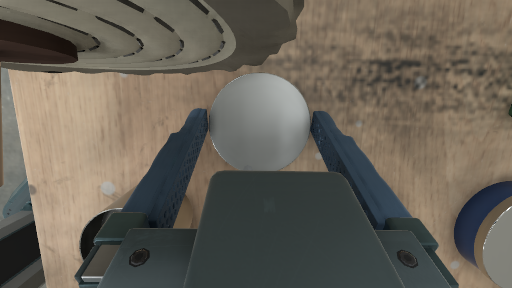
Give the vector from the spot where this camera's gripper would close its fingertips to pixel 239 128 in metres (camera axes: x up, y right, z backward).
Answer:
(-0.007, -0.015, 0.004)

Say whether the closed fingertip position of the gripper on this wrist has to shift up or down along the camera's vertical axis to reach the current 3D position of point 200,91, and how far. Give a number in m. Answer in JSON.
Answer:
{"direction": "up", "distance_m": 0.031}

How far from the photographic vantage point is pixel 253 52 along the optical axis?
6.1cm

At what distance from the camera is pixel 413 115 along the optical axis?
219 millimetres

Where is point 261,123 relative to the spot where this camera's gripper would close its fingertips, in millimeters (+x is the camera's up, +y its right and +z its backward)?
(-3, 1, 5)

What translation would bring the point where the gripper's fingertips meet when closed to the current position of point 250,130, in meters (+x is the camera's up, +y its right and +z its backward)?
(-0.008, -0.007, 0.004)

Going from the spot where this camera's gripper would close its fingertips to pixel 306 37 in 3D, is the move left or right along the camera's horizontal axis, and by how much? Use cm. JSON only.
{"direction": "right", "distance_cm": 4.3}

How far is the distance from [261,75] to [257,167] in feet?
0.22

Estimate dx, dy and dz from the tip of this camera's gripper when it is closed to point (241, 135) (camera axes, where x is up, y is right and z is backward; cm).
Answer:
(-1.2, -1.4, 0.3)

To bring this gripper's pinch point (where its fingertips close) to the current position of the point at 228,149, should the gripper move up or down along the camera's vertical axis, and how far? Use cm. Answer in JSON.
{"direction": "down", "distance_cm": 2.2}

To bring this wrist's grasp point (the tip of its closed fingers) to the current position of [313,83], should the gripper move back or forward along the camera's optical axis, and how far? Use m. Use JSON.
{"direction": "forward", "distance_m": 0.043}

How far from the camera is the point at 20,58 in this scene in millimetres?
60

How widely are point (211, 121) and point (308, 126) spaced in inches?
2.79

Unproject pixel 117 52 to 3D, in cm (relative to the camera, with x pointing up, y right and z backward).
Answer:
(2.7, -4.1, -6.7)

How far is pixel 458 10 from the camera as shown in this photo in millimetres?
201

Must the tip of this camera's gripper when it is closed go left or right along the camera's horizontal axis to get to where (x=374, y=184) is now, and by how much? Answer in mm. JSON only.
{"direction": "right", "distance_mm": 48}

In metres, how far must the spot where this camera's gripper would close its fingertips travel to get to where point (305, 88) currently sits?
0.07

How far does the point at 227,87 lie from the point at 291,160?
71mm

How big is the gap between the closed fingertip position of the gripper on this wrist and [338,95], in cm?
9.3

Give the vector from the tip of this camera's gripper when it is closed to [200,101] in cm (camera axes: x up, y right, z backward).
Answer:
(2.2, -5.6, -4.5)
